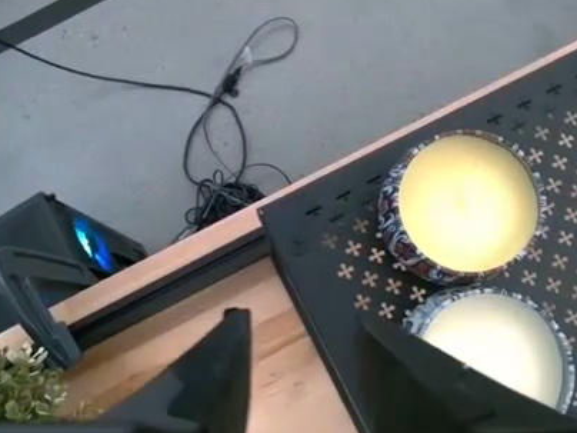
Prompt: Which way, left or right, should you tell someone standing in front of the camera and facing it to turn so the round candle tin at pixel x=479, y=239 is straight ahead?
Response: Left.

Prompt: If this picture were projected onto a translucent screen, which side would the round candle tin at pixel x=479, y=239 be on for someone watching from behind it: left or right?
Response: Left.

